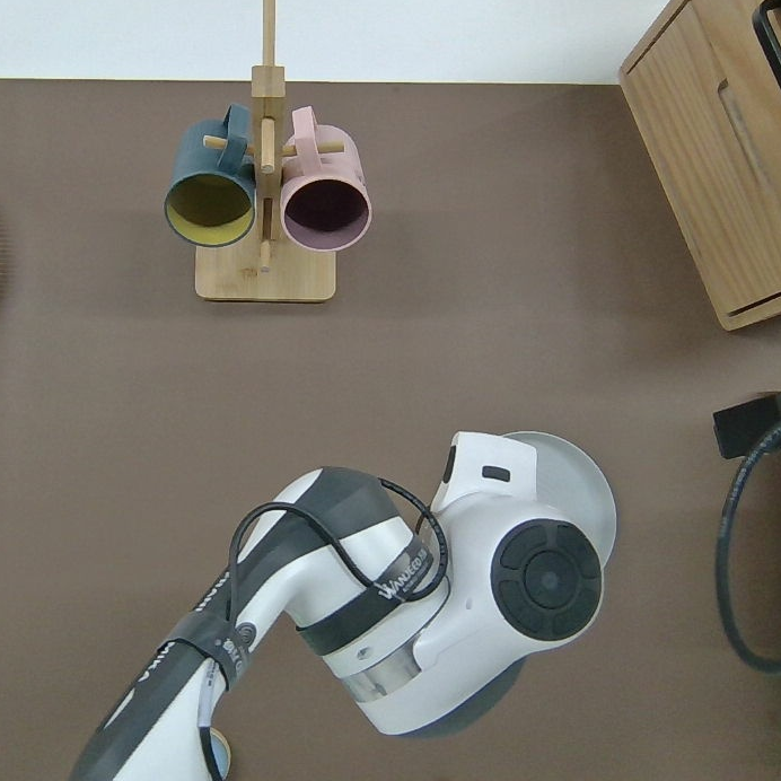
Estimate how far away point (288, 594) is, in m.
0.467
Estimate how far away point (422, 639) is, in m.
0.471
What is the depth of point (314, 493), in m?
0.492
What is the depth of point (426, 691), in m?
0.471
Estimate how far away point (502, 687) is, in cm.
49.0
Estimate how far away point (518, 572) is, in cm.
44.8
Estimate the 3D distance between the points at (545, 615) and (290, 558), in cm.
15.0
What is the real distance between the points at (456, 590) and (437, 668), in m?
0.047
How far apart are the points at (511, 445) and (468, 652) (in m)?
0.199
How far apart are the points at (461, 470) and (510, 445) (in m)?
0.046
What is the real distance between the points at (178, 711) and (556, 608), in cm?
21.8
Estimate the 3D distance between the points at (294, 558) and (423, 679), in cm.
10.7
